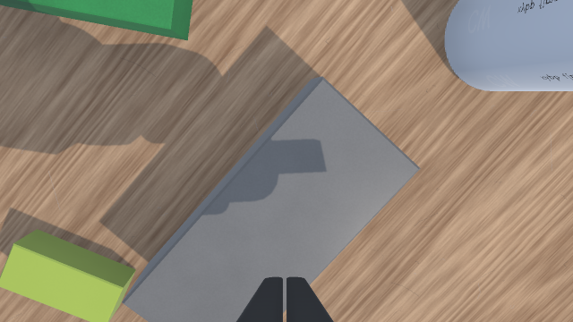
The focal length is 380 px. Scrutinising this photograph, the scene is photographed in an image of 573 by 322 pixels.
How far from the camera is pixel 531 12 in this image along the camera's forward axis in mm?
126

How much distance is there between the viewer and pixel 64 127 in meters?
0.188

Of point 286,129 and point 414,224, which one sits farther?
point 414,224

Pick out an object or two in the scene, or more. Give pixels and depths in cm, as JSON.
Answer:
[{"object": "block", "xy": [276, 211], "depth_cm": 16.1}]

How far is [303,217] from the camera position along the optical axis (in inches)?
6.37

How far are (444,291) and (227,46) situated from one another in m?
0.178

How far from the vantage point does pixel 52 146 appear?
19.0 centimetres

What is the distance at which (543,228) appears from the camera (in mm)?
213

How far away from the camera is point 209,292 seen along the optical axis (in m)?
0.166

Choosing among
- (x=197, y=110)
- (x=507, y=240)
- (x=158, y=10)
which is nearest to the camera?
(x=158, y=10)

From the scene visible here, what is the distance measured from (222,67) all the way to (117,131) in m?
0.061

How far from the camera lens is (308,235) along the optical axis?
0.536 ft

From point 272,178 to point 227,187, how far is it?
0.019 meters

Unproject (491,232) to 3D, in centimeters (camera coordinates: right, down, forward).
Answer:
(11.4, 4.0, 21.2)

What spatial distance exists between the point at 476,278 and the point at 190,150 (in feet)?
0.572

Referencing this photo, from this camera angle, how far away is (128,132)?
7.51 inches

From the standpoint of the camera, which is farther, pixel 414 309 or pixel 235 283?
pixel 414 309

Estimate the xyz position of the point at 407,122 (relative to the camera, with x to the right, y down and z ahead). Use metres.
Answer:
(0.063, -0.020, 0.198)
